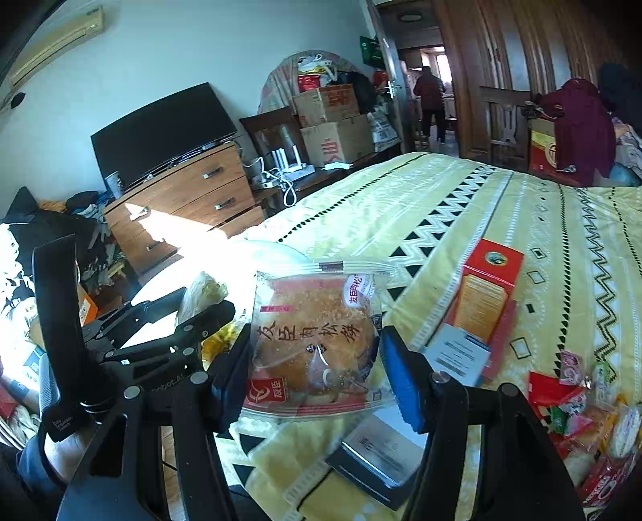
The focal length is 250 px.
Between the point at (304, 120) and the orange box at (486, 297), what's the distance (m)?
About 1.73 m apart.
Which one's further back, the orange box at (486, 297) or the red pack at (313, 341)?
My answer is the orange box.
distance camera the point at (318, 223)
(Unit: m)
The depth is 0.71 m.
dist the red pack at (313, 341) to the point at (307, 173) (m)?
I get 1.57 m.
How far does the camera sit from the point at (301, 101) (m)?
Its depth is about 1.47 m.
